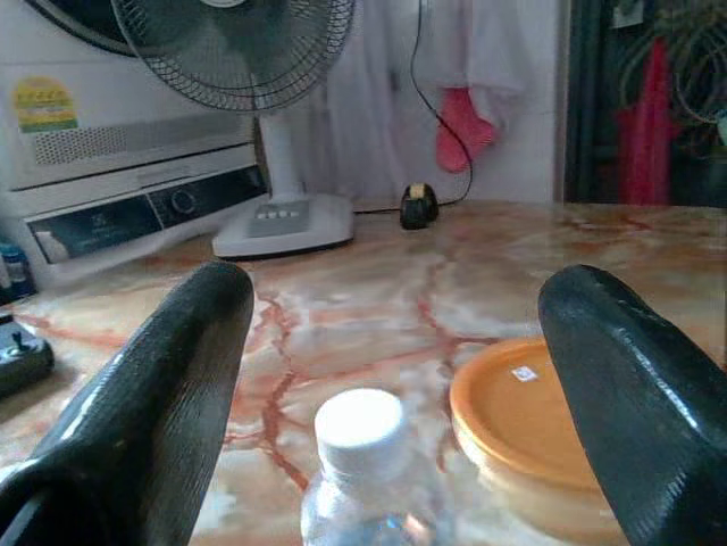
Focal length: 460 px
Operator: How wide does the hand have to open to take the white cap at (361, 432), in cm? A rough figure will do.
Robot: 3 cm
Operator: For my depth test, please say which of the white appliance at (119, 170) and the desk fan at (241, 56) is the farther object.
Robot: The white appliance
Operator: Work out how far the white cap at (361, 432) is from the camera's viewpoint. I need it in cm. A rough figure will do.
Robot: 14 cm
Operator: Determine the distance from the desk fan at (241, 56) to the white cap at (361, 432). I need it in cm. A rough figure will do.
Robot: 72 cm
